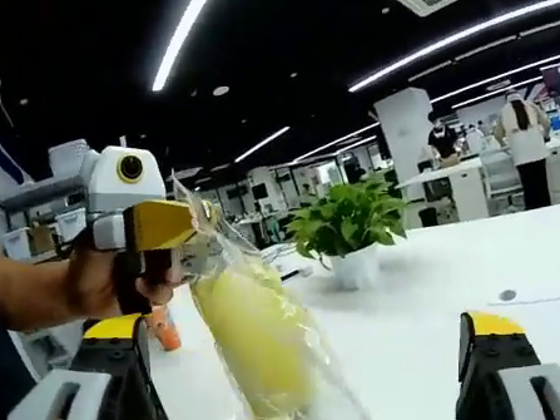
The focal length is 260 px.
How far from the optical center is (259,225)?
218.95 inches

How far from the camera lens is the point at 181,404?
0.421 meters

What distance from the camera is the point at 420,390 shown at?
0.945 feet

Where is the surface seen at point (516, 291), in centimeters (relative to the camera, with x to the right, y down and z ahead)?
(48.5, 17.8, 36.3)

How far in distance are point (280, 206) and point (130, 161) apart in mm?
5597

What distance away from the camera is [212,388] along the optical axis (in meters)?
0.470

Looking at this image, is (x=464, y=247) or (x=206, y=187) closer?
(x=464, y=247)

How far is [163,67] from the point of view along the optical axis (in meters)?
2.230

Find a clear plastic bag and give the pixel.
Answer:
(258,339)

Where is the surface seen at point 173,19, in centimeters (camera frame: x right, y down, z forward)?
(-99.3, -166.1, 175.0)

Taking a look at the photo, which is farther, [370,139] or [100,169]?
[370,139]

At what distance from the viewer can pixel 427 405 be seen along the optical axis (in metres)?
0.251

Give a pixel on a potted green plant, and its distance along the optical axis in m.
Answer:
[350,230], 0.644 m

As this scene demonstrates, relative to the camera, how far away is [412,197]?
4109 millimetres

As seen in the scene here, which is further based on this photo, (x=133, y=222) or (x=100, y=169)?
(x=100, y=169)

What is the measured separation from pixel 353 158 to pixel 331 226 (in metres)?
5.263

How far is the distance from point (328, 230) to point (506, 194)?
2.605 meters

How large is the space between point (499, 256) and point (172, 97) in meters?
3.620

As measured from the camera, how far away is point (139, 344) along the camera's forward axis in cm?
8.5
